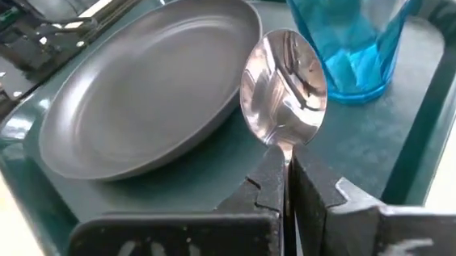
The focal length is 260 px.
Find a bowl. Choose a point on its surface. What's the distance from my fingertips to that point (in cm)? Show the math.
Where the fingertips would meet: pixel (286, 156), depth ≈ 10.9 cm
Bowl: pixel (152, 82), depth ≈ 31.0 cm
Ahead = object depth - fingertip depth = 31.0 - 10.9 = 20.1 cm
Right of the fingertips ≈ -13.8 cm
Down from the fingertips ≈ -5.2 cm
Total distance = √(ahead² + right² + down²) = √(20.1² + (-13.8)² + (-5.2)²) = 24.9 cm
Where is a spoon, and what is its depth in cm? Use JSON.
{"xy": [284, 86], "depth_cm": 11.7}
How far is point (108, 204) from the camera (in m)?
0.232
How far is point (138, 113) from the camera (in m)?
0.286
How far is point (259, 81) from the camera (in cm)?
11.8
